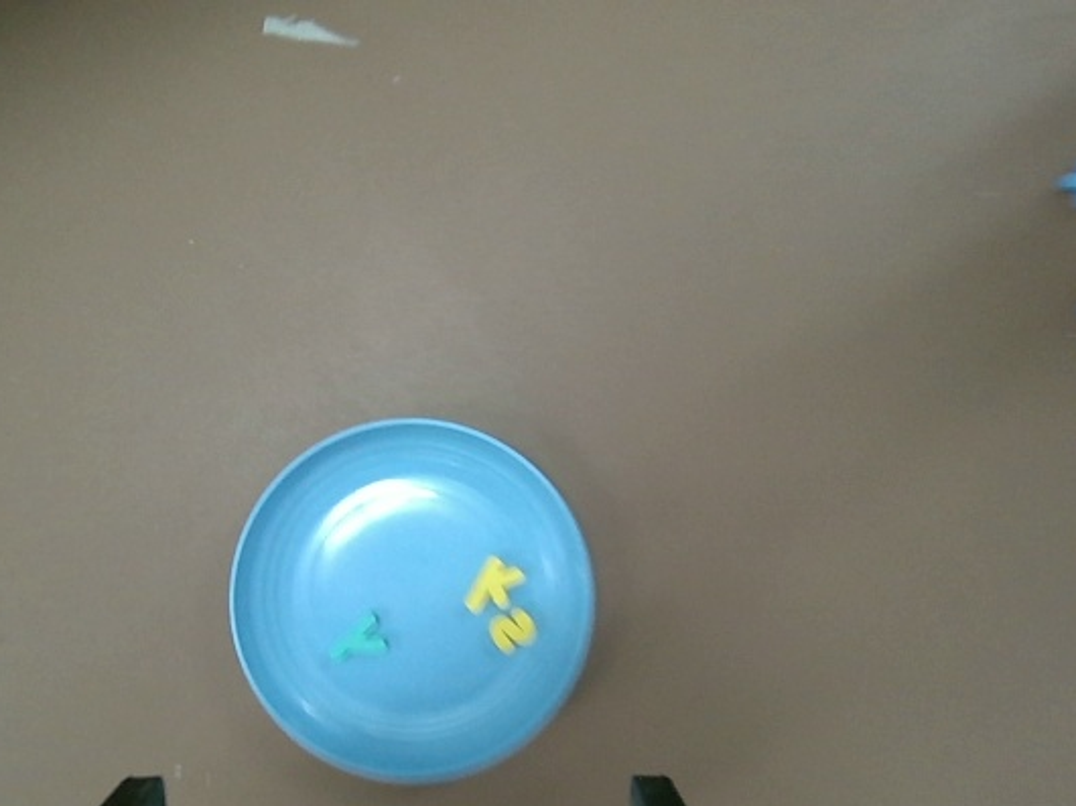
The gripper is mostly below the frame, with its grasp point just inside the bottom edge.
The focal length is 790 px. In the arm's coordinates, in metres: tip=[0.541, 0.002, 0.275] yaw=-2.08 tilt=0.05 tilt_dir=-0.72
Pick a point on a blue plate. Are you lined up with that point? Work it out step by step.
Blue plate: pixel (411, 589)
Where the gripper would land: (428, 587)
Gap right in the image ≈ -0.010 m
Gap up in the image ≈ -0.001 m
Image right, in the arm's axes = (cos(yaw), sin(yaw)) = (cos(-2.08), sin(-2.08)) = (-0.487, -0.873)
Image up, in the arm's axes = (-sin(yaw), cos(yaw)) = (0.873, -0.487)
Move = gap right × image right + gap up × image up = -0.010 × (-0.487, -0.873) + (-0.001) × (0.873, -0.487) = (0.004, 0.009) m
New position = tip + move = (0.541, 0.002) + (0.004, 0.009) = (0.545, 0.011) m
Length of the move = √(0.004² + 0.009²) = 0.010 m
Lined up (within 0.02 m)? 0.010 < 0.02, so yes
